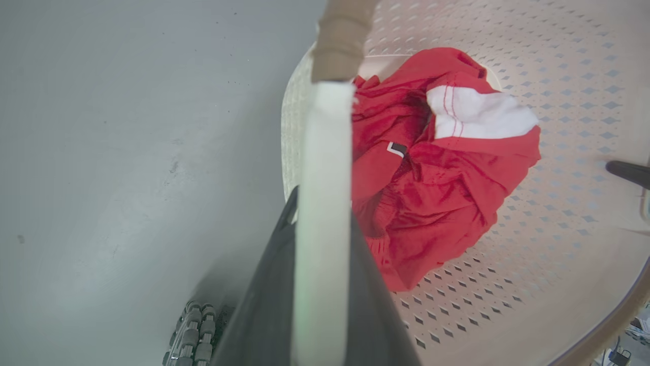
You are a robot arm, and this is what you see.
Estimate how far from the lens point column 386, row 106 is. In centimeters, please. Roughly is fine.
Approximately 21 cm.
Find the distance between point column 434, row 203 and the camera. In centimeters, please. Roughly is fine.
Approximately 19 cm.
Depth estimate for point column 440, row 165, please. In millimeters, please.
Approximately 187 mm.
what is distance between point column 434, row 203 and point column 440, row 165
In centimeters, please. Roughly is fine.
Approximately 3 cm.
